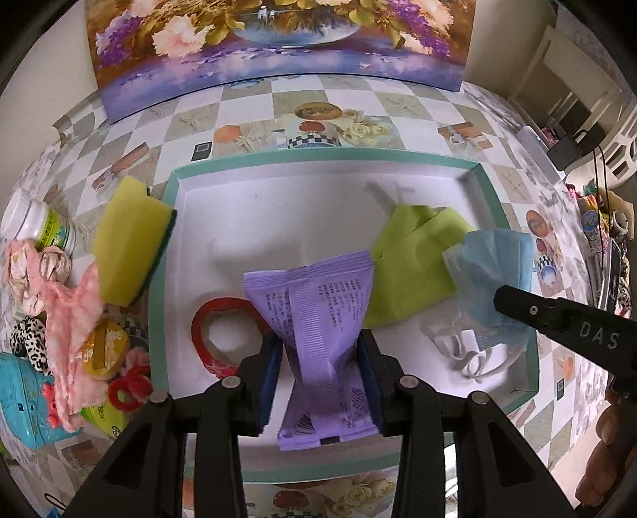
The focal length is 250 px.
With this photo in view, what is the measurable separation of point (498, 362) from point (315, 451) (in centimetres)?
16.9

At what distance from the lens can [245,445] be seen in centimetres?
13.6

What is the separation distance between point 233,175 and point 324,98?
0.532ft

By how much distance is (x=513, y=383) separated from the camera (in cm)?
15.5

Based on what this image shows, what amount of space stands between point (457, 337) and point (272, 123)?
0.270 metres

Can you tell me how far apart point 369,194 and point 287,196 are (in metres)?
0.069

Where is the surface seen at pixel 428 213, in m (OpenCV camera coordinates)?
(0.095, -0.051, 0.188)

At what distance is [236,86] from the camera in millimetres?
247

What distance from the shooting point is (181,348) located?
0.499 ft

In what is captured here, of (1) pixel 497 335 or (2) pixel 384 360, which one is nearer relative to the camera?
(2) pixel 384 360

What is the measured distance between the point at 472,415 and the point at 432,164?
0.714ft

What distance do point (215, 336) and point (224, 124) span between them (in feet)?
0.722

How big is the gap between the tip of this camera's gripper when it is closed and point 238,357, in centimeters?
6.2

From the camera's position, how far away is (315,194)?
0.194 metres

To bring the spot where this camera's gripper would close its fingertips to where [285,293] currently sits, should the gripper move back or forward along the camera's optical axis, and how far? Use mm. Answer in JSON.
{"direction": "back", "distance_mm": 26}

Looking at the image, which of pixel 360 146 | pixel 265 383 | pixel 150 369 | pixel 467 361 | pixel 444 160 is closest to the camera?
pixel 265 383

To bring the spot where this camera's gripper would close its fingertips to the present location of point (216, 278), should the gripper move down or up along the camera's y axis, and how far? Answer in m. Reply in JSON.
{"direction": "up", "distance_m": 0.031}

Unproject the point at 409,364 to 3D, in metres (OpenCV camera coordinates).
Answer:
(0.066, 0.066, 0.160)

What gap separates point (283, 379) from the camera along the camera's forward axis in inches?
6.00

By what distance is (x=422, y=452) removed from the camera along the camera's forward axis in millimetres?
45

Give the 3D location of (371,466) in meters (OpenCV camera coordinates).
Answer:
(0.034, 0.120, 0.115)

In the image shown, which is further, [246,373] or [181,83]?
[181,83]

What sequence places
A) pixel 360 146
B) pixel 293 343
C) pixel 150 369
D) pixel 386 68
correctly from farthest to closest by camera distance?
pixel 386 68 → pixel 360 146 → pixel 150 369 → pixel 293 343

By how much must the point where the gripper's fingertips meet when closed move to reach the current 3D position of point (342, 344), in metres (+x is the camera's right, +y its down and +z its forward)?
(0.010, -0.006, -0.035)

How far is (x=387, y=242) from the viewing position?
0.181 m

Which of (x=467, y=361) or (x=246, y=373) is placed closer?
(x=246, y=373)

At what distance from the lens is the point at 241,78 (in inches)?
9.69
